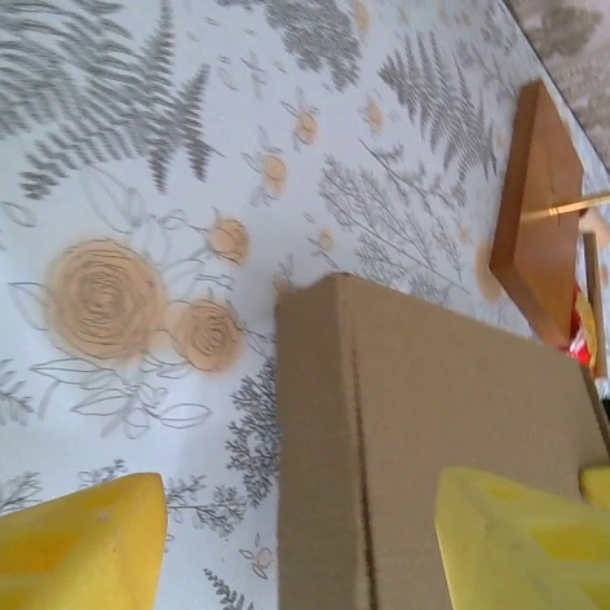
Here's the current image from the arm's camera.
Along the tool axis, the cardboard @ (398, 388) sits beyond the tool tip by 85 mm.
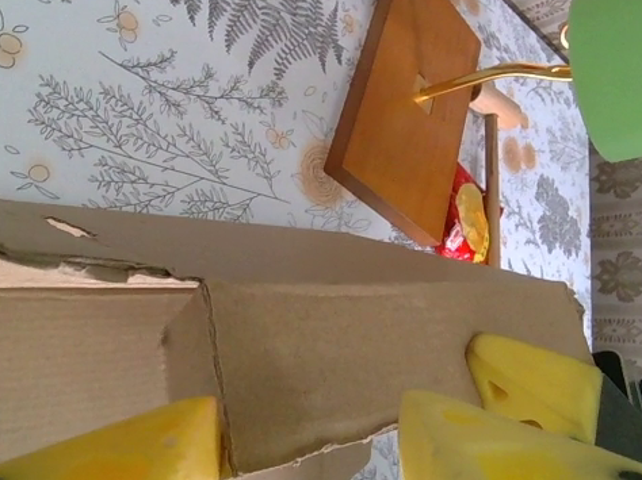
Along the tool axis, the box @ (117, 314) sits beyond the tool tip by 138 mm.
